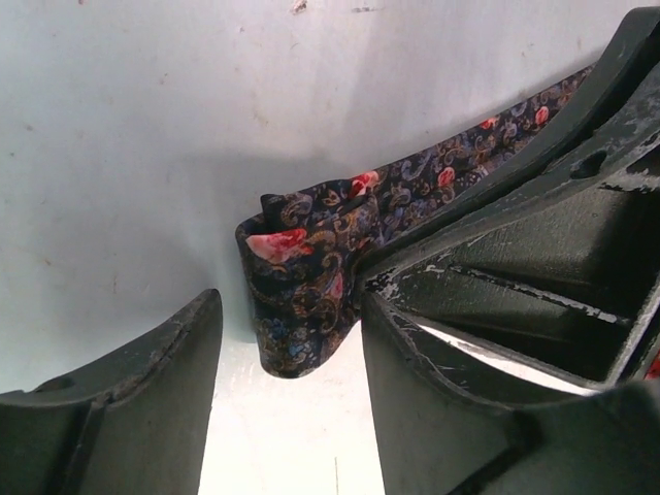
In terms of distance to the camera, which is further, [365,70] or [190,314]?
[365,70]

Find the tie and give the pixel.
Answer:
(306,268)

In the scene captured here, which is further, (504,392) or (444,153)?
(444,153)

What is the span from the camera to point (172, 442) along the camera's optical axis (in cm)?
9.2

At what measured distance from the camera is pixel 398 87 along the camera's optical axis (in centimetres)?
19.3

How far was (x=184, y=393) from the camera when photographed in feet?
0.335

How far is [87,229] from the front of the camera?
0.402ft

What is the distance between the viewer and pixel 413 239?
0.154m

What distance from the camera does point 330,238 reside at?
0.456 feet

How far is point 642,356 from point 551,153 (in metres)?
0.062

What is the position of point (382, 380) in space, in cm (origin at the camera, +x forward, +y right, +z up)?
(11.4, 1.3, -3.4)

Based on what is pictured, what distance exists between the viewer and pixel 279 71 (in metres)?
0.156

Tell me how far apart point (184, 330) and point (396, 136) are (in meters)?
0.132

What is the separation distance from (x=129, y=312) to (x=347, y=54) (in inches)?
4.92

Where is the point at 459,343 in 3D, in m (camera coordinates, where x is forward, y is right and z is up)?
(0.149, 0.042, -0.032)

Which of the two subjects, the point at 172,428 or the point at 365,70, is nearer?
the point at 172,428

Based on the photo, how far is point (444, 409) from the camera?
0.069m

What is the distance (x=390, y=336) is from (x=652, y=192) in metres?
0.075
